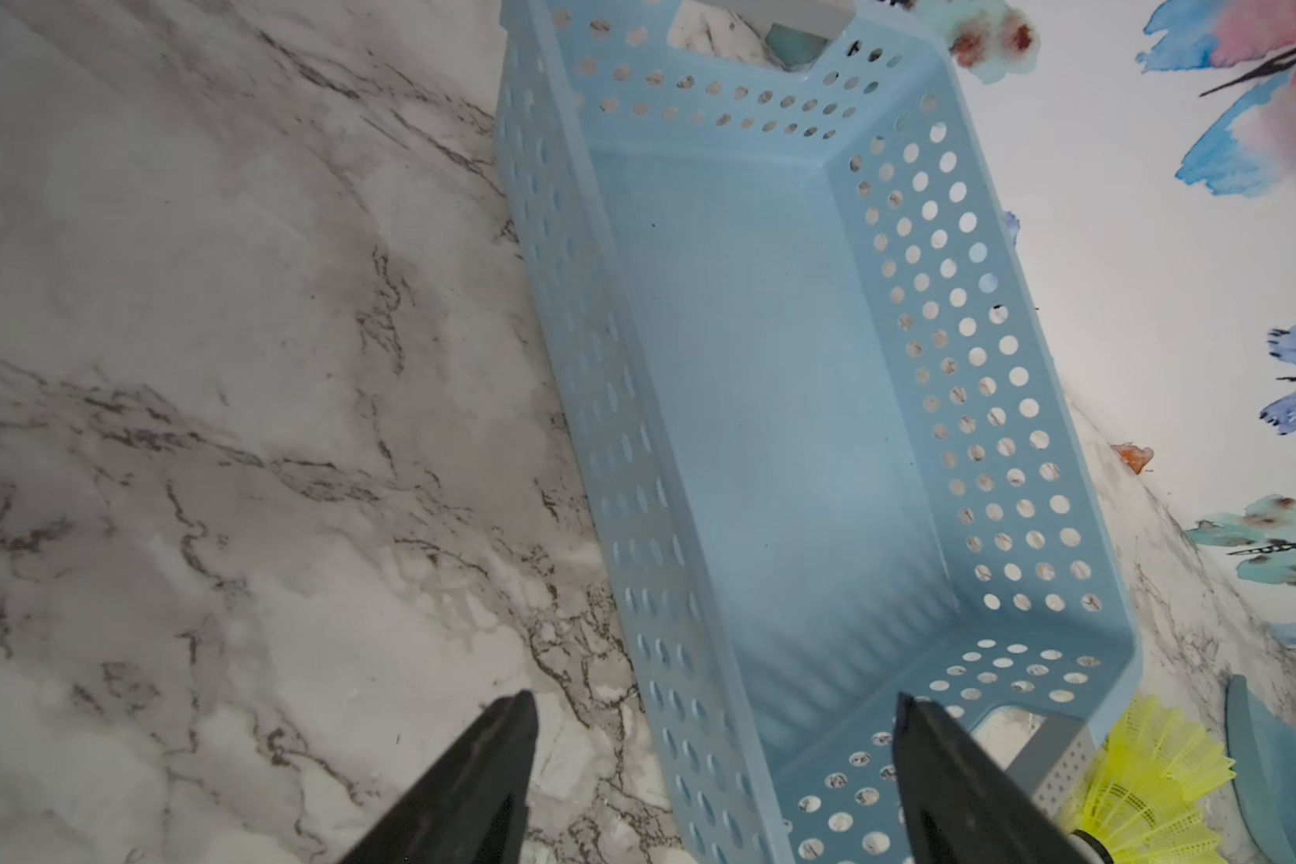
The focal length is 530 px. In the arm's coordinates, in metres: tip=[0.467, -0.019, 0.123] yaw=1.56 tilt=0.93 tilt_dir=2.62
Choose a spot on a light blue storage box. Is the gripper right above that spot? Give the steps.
Light blue storage box: at (847, 515)
Spot straight below the gripper: (541, 663)
Error right in the picture ≈ 0.147 m
Error up in the picture ≈ 0.058 m
Picture right, in the arm's axes = (cos(yaw), sin(yaw)) = (cos(1.56), sin(1.56)) = (0.011, 1.000)
Picture up, in the arm's axes = (-sin(yaw), cos(yaw)) = (-1.000, 0.011)
Move = error right × picture right + error up × picture up = 0.147 × (0.011, 1.000) + 0.058 × (-1.000, 0.011) = (-0.056, 0.148) m
Target = tip + move = (0.467, -0.019) + (-0.056, 0.148) = (0.411, 0.129) m
Distance to move = √((-0.056)² + 0.148²) = 0.158 m
Lined up (within 0.02 m)? 0.158 ≥ 0.02, so no
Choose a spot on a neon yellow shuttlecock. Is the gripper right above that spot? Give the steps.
Neon yellow shuttlecock: at (1160, 766)
Spot straight below the gripper: (541, 663)
Error right in the picture ≈ 0.373 m
Error up in the picture ≈ -0.072 m
Picture right, in the arm's axes = (cos(yaw), sin(yaw)) = (cos(1.56), sin(1.56)) = (0.011, 1.000)
Picture up, in the arm's axes = (-sin(yaw), cos(yaw)) = (-1.000, 0.011)
Move = error right × picture right + error up × picture up = 0.373 × (0.011, 1.000) + (-0.072) × (-1.000, 0.011) = (0.076, 0.372) m
Target = tip + move = (0.467, -0.019) + (0.076, 0.372) = (0.543, 0.353) m
Distance to move = √(0.076² + 0.372²) = 0.380 m
Lined up (within 0.02 m)? 0.380 ≥ 0.02, so no
